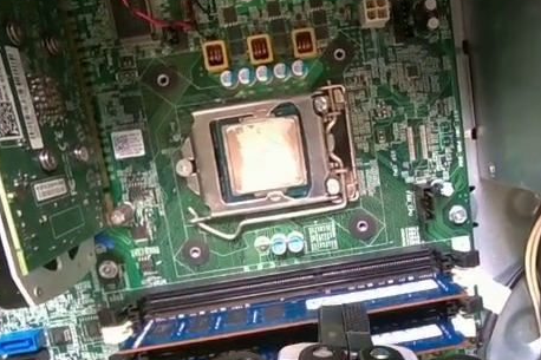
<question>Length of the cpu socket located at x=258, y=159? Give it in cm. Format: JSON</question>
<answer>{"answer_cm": 7.3}</answer>
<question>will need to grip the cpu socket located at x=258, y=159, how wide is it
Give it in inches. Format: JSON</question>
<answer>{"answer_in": 2.0}</answer>
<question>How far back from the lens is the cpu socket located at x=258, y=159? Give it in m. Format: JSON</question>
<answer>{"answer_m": 0.197}</answer>
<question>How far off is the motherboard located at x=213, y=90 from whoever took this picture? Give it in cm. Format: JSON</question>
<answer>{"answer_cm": 19.6}</answer>
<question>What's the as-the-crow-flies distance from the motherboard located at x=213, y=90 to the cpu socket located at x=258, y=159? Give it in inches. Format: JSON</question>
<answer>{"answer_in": 1.4}</answer>
